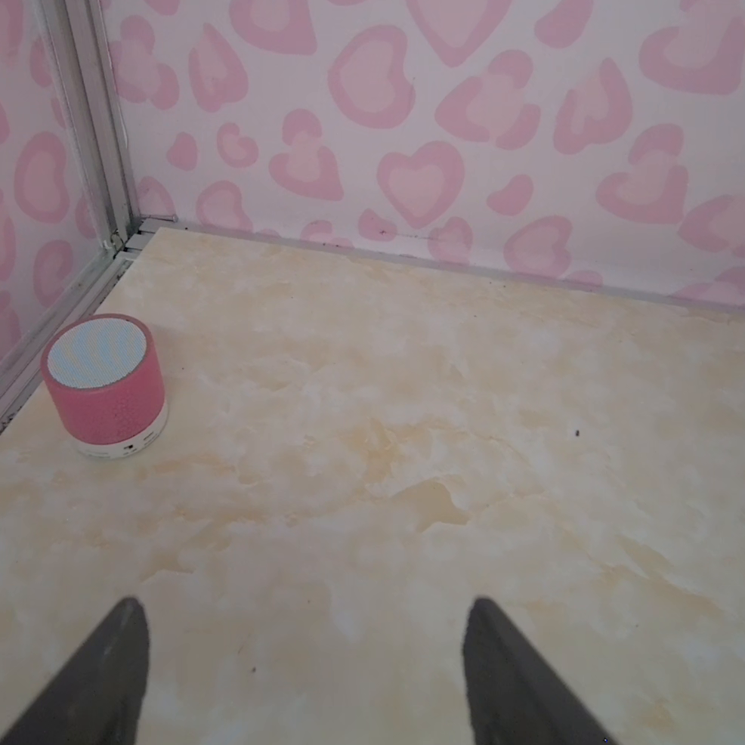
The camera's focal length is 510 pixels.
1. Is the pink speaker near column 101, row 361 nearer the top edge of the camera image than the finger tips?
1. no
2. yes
2. yes
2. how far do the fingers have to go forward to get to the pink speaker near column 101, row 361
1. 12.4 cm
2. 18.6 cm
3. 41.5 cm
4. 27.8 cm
2. 18.6 cm
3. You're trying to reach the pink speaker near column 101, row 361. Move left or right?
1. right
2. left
2. left
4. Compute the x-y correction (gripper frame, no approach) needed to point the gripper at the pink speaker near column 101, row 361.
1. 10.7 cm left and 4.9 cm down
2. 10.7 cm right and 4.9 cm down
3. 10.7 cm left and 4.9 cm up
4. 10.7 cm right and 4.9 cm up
1. 10.7 cm left and 4.9 cm down
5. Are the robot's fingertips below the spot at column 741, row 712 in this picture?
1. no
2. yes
1. no
